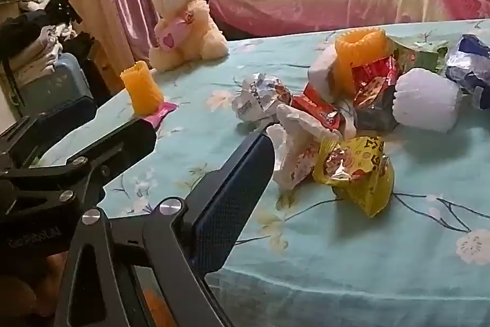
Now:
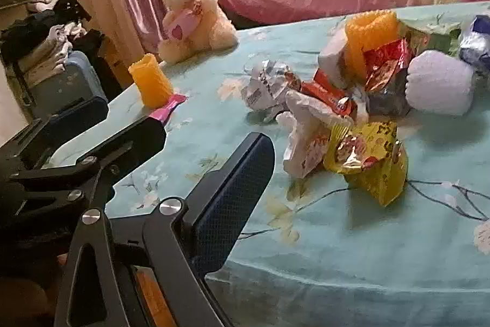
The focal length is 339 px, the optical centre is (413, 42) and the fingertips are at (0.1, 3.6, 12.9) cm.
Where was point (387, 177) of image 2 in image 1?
[374, 189]
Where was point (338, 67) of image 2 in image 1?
[327, 82]
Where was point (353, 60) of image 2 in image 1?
[342, 76]
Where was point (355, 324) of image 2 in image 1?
out of view
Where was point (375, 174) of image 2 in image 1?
[362, 186]
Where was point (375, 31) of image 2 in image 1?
[363, 47]
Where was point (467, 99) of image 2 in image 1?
[452, 116]
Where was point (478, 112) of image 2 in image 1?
[462, 129]
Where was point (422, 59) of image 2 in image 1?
[409, 76]
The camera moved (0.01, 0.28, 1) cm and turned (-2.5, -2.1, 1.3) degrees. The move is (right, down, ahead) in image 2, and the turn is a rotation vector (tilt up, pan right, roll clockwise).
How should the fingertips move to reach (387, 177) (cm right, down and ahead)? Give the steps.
Same point in image 1: (374, 189)
Lens distortion: too large to triangulate
Estimated depth ≈ 22.9 cm
Right of the camera ≈ -1.9 cm
Down from the camera ≈ 9.7 cm
Offset = (right, down, depth) - fingertips = (-1.9, 9.7, 22.9) - (0.1, 3.6, 12.9) = (-2.0, 6.1, 10.0) cm
Would closing now pinch that exact spot? no
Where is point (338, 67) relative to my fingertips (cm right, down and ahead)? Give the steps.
Same point in image 1: (327, 82)
Lens distortion: small
Corrected for the turn = (327, 82) rotated by (2.5, 2.1, -1.3) degrees = (341, 69)
Disparity in x = 341 - 338 = 3 px, too small to triangulate
Estimated depth ≈ 37.2 cm
Right of the camera ≈ -8.5 cm
Down from the camera ≈ 2.9 cm
Offset = (right, down, depth) - fingertips = (-8.5, 2.9, 37.2) - (0.1, 3.6, 12.9) = (-8.6, -0.7, 24.3) cm
Would closing now pinch that exact spot? no
